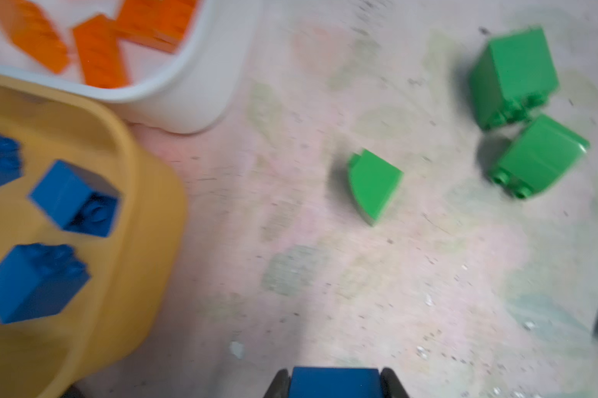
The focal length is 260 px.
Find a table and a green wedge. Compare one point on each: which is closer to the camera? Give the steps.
Table: at (333, 290), depth: about 17.8 cm
Green wedge: at (374, 185), depth: about 15.4 cm
Depths: 15.4 < 17.8
Answer: green wedge
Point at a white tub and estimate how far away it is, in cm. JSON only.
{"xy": [205, 98], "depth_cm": 16.9}
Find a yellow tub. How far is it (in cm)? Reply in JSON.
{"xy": [150, 226], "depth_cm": 15.1}
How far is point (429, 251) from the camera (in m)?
0.175
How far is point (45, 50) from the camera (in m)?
0.207
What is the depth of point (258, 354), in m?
0.177
